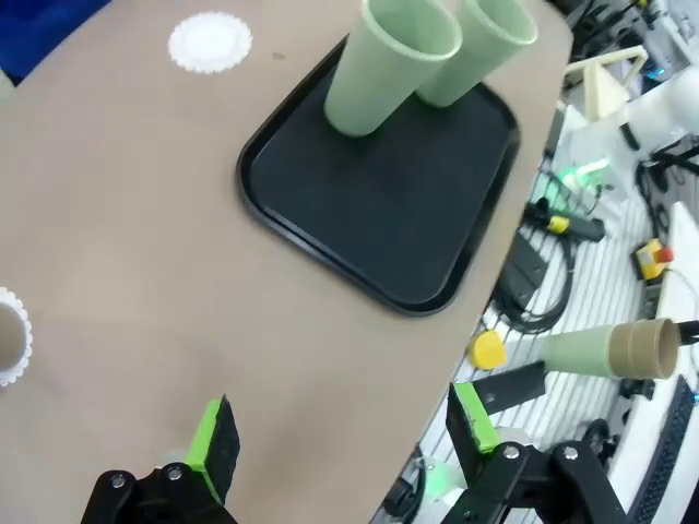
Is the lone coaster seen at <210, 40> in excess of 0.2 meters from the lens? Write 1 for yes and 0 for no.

1

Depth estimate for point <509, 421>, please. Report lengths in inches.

Somewhere near 23.0 inches.

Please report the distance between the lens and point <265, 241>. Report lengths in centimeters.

Somewhere near 36.7 centimeters.

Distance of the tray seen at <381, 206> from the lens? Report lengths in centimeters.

The tray seen at <381, 206> sits about 40.9 centimeters away.

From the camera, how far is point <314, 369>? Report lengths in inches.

14.2 inches.

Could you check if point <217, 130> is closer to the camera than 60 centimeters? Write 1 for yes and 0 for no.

1

